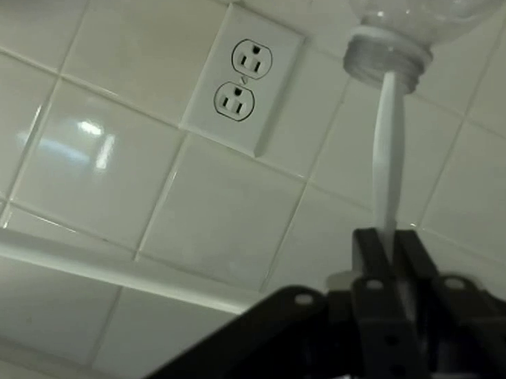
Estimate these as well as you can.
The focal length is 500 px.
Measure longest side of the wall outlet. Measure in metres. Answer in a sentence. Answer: Along its longest axis, the wall outlet measures 0.112 m.
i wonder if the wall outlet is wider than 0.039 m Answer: Yep.
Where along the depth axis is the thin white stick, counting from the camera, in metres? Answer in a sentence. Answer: Looking through the camera, the thin white stick is about 0.171 m away.
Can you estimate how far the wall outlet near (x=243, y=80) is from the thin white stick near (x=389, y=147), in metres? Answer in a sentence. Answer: As the crow flies, the thin white stick to the wall outlet is 0.279 m.
